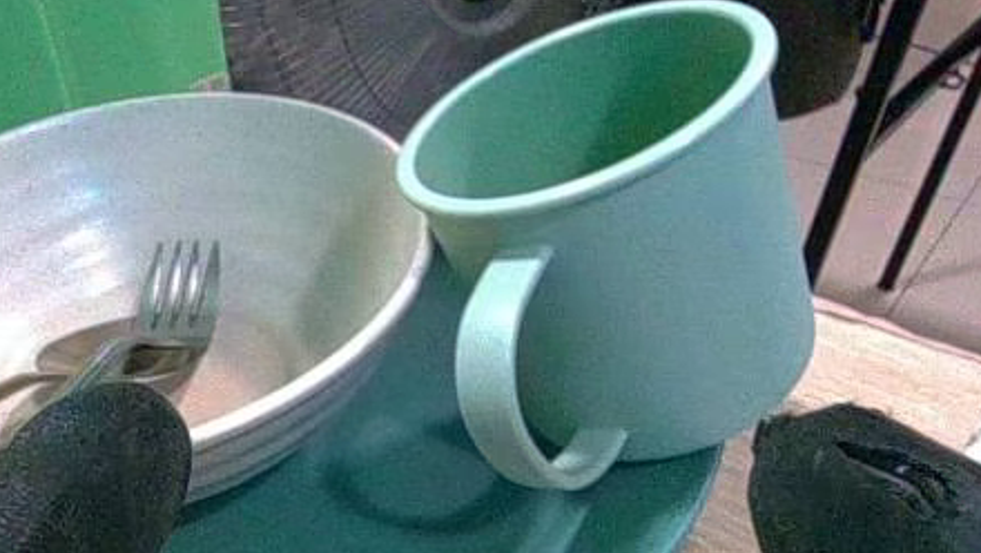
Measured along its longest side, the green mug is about 10.3 cm.
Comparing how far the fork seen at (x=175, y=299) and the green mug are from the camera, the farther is the fork.
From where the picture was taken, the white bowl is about 26.4 cm away.
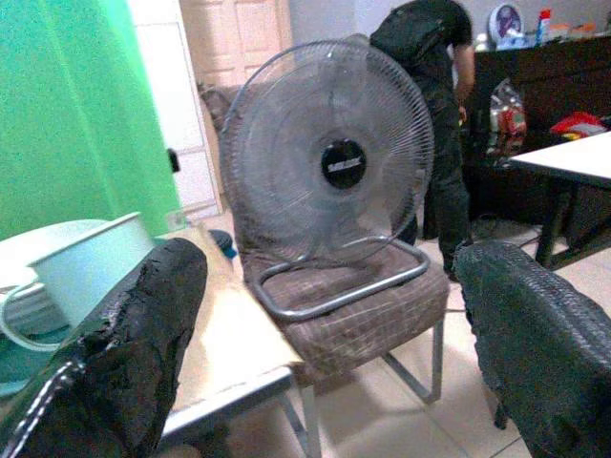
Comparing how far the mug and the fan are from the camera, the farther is the fan.
